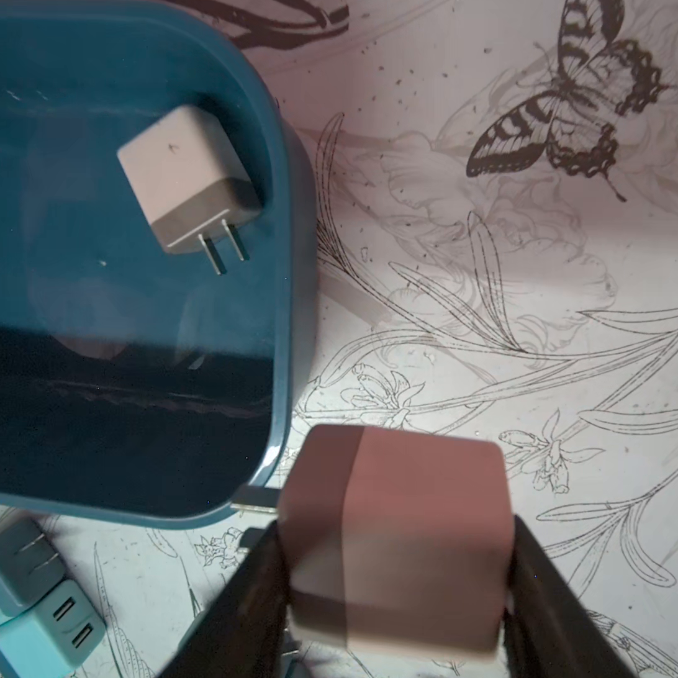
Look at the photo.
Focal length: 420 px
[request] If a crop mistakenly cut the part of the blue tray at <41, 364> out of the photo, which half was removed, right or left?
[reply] left
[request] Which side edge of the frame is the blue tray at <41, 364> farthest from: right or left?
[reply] right
